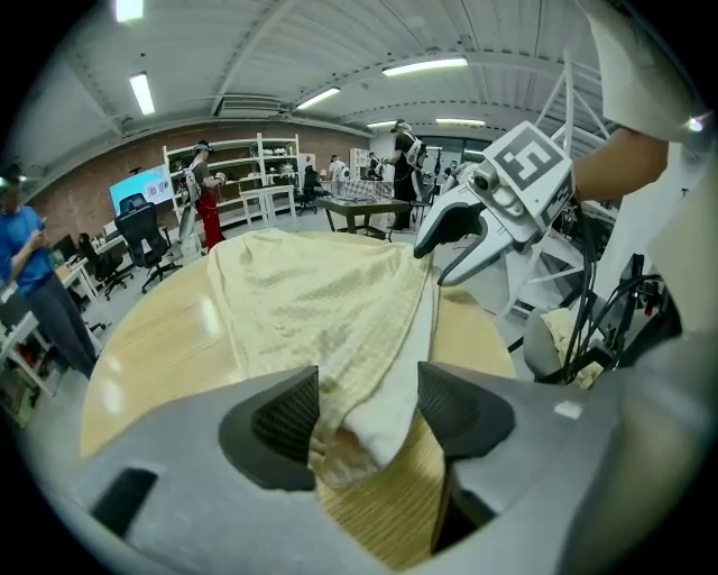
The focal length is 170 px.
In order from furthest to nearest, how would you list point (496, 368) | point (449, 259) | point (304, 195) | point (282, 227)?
point (304, 195), point (282, 227), point (449, 259), point (496, 368)

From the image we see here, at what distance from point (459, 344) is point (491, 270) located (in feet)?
7.473

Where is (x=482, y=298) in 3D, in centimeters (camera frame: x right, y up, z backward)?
(111.6, -14.4, -140.7)

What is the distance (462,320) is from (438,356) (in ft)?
0.204

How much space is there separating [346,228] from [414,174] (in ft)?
5.295

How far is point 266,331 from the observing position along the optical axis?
0.515 feet

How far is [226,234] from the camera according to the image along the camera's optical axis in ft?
9.163

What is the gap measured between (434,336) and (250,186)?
484.5 cm

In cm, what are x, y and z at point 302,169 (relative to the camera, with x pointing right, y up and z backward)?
(-165.2, 303.2, -386.1)

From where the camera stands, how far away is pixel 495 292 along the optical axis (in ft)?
4.854

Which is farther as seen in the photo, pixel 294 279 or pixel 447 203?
pixel 294 279

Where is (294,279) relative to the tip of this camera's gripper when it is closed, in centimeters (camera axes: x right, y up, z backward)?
(-10.4, 5.9, -11.1)

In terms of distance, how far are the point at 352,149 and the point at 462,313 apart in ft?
22.267

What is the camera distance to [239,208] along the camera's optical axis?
134.05 inches

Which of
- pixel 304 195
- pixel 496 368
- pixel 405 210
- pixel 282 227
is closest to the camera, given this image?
pixel 496 368

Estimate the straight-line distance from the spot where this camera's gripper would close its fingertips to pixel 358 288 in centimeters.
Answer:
11.7

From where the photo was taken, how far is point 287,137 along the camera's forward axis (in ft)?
11.461

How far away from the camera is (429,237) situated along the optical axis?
20.9 centimetres

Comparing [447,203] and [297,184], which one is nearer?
[447,203]

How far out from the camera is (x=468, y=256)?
166 millimetres

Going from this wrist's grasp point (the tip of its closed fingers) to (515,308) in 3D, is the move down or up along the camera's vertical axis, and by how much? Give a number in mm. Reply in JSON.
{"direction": "down", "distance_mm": 160}

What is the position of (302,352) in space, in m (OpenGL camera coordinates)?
(-0.057, -0.063, -0.143)

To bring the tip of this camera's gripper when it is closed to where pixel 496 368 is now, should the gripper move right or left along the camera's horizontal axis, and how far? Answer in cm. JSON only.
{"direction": "right", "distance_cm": 12.3}

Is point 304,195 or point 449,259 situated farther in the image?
point 304,195

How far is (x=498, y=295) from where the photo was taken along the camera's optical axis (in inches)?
56.41

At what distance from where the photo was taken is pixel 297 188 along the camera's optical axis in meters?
4.041

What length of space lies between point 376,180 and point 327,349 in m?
3.322
